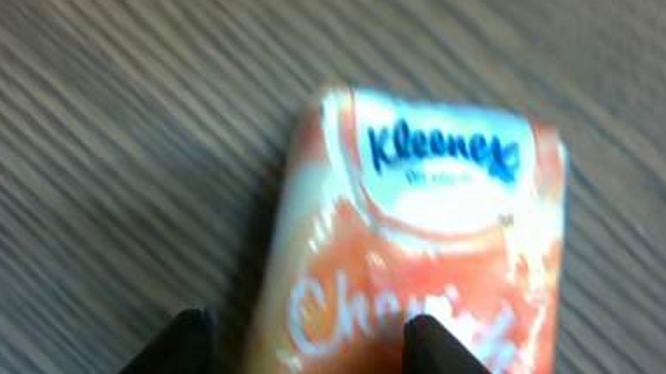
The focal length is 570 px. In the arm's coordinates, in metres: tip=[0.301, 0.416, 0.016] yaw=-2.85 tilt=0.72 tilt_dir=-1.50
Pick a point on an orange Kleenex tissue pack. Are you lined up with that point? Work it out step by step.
Orange Kleenex tissue pack: at (432, 233)
Where the gripper would land if lowered straight down: (312, 342)
Gap right in the picture ≈ 0.020 m
Gap up in the picture ≈ 0.018 m
Picture right, in the arm's axes = (cos(yaw), sin(yaw)) = (cos(-2.85), sin(-2.85)) = (-0.958, -0.287)
Picture up, in the arm's axes = (-sin(yaw), cos(yaw)) = (0.287, -0.958)
Move = gap right * picture right + gap up * picture up = 0.020 * (-0.958, -0.287) + 0.018 * (0.287, -0.958) = (-0.014, -0.023) m
New position = tip + move = (0.301, 0.416) + (-0.014, -0.023) = (0.287, 0.393) m
Length of the move = sqrt((-0.014)^2 + (-0.023)^2) = 0.027 m
Lined up (within 0.02 m)? 0.027 >= 0.02, so no
